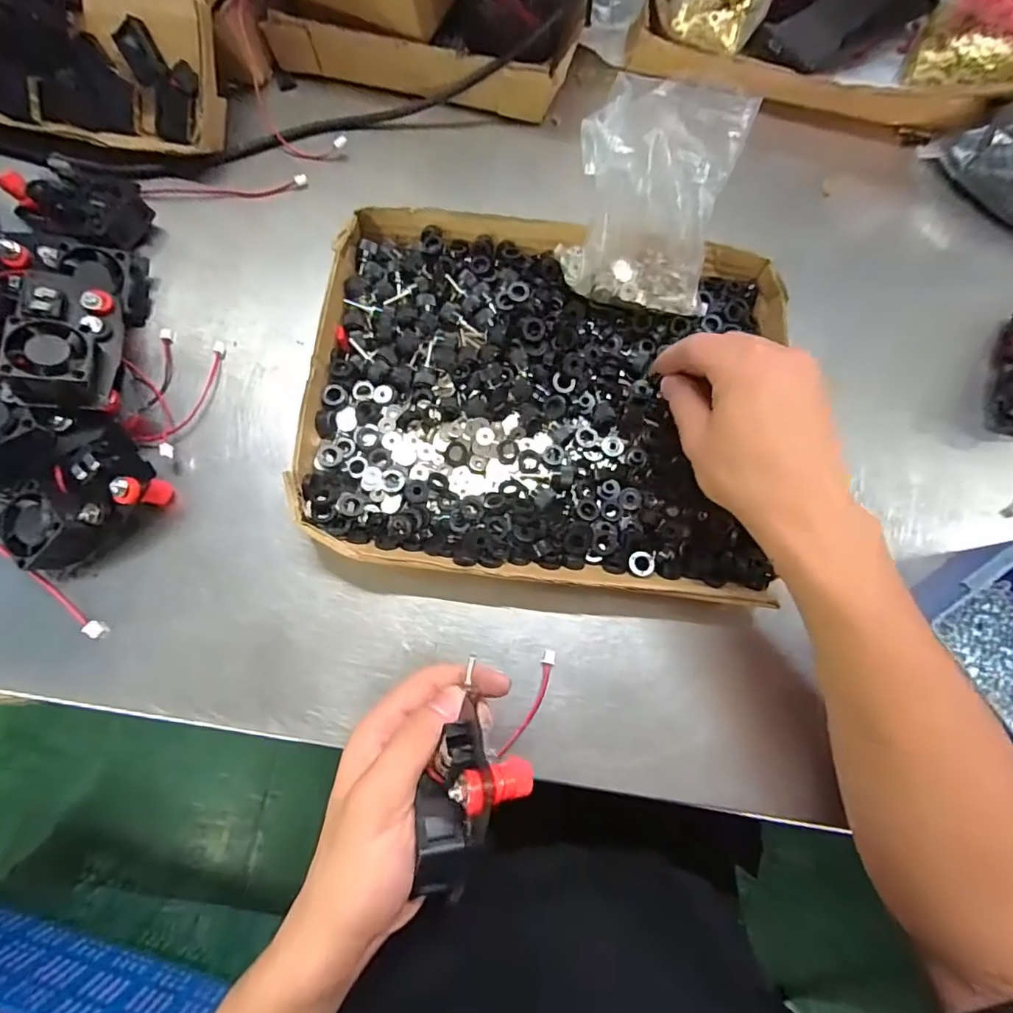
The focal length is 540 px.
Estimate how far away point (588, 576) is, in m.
0.349
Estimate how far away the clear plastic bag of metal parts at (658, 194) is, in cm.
33.8
